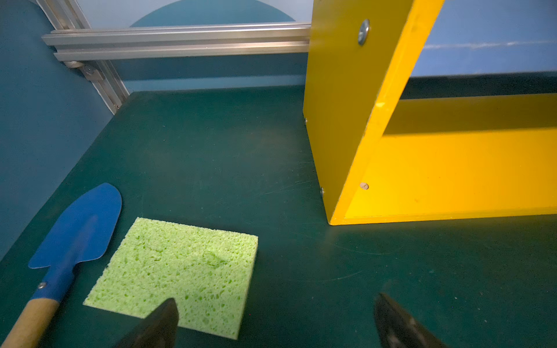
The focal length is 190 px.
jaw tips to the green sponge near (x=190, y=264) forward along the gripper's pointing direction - 5.6 centimetres
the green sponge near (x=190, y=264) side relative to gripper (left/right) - Left
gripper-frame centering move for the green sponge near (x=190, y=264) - Left 6.6 centimetres; down 3.0 centimetres
